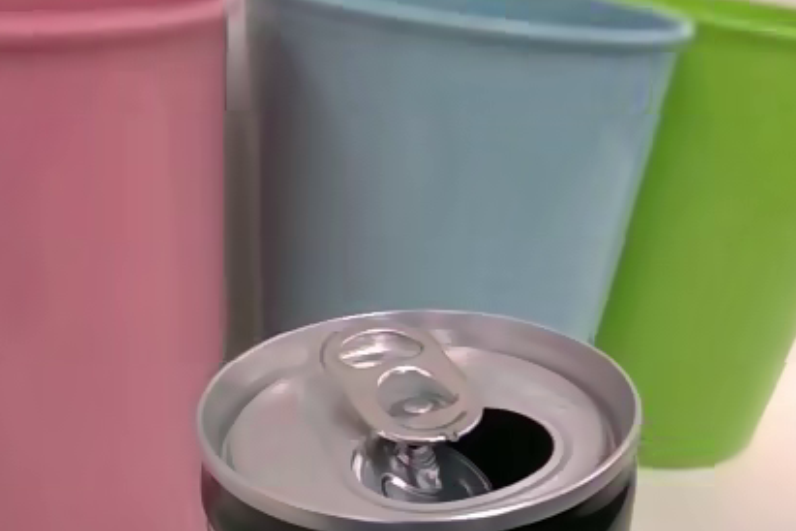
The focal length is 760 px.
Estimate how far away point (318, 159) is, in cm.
24.9
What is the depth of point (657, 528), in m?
0.371
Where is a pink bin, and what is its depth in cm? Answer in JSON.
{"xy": [97, 123], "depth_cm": 15.8}
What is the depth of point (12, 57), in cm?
14.0
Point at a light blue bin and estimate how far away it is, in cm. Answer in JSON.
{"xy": [388, 136], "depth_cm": 23.5}
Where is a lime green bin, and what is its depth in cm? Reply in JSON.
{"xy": [760, 154], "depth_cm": 32.1}
